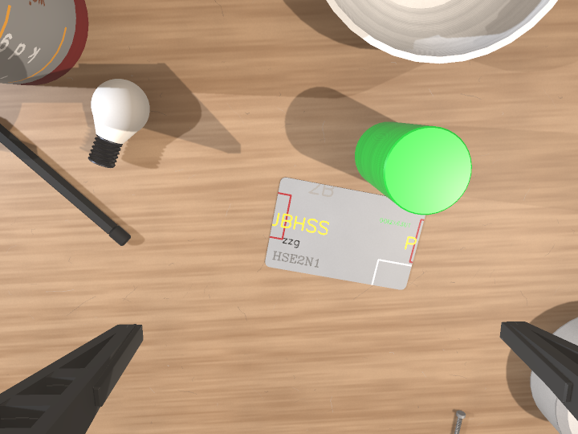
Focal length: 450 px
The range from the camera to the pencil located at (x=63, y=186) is 9 inches.
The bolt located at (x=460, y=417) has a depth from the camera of 11 inches.
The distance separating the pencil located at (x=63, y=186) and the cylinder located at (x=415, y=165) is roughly 7 inches.
